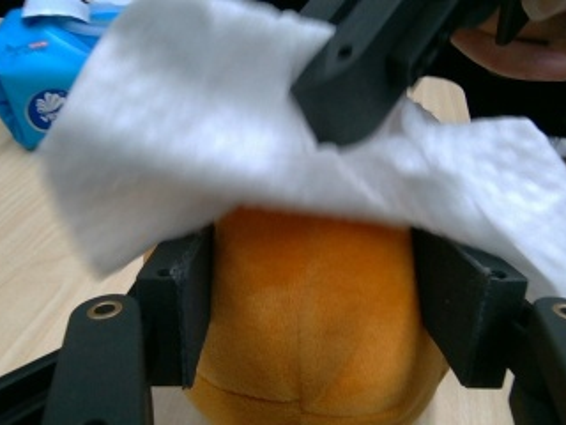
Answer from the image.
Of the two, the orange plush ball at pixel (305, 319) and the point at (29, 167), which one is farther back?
the point at (29, 167)

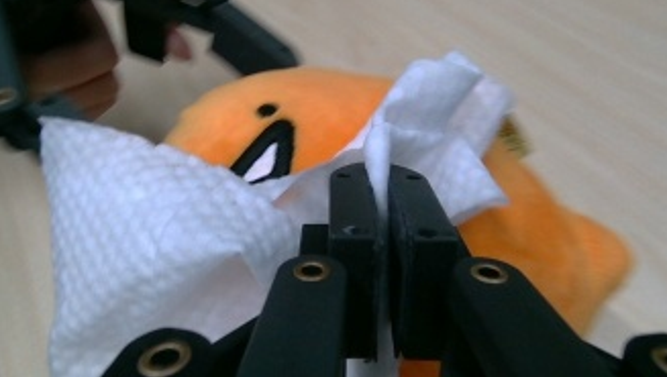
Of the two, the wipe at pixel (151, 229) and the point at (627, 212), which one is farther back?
the point at (627, 212)

